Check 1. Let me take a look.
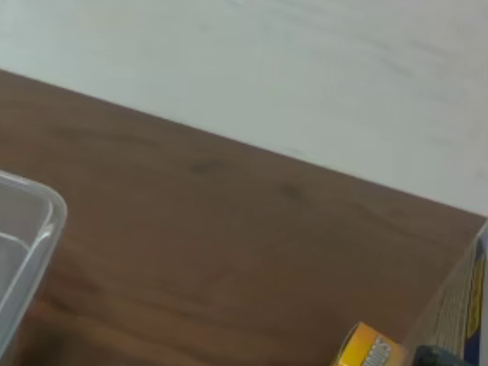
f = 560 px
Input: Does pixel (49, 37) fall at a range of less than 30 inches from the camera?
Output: Yes.
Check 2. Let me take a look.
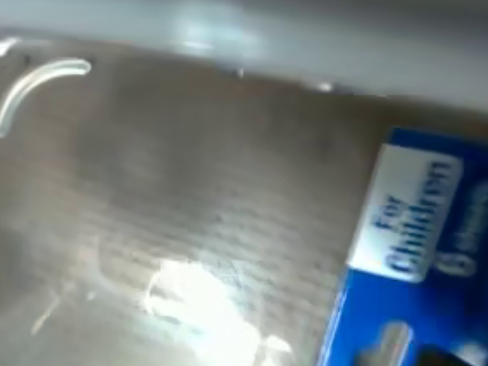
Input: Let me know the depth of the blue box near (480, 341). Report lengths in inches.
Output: About 4.8 inches.
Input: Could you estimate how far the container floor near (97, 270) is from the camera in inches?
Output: About 5.7 inches.
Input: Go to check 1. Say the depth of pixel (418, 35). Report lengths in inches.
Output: About 22.5 inches.
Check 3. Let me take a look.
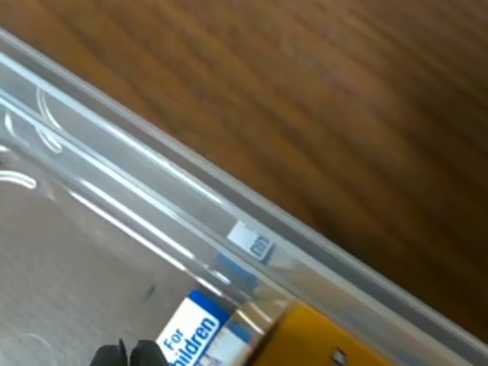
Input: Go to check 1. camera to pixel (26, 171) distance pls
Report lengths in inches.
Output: About 17.3 inches.
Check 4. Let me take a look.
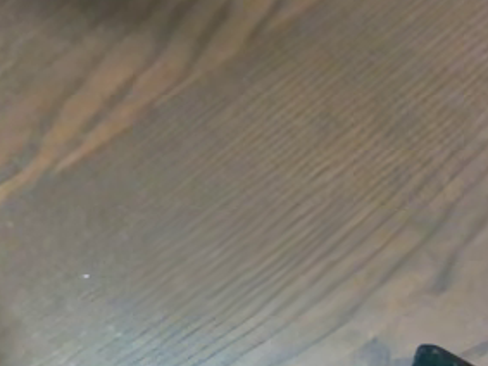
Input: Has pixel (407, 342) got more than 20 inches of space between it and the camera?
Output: No.
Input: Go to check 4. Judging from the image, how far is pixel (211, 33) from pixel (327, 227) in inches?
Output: About 5.3 inches.
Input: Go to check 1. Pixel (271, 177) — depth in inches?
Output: About 22.9 inches.
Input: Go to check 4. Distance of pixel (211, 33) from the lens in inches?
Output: About 13.5 inches.
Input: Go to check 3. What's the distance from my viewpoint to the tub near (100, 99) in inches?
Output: About 7.9 inches.
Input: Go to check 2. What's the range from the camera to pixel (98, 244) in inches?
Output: About 5.6 inches.
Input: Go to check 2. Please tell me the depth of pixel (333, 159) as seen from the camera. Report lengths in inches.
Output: About 5.1 inches.
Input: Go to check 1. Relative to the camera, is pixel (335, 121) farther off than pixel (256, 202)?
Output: Yes.
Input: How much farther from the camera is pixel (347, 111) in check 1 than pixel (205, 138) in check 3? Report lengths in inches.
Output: 15.9 inches.
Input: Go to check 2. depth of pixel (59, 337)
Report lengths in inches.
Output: About 5.9 inches.
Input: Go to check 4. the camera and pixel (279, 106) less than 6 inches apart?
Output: No.
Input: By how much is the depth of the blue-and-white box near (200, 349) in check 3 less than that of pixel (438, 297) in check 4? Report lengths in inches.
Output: 6.5 inches.
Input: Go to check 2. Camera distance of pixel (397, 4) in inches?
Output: About 4.8 inches.
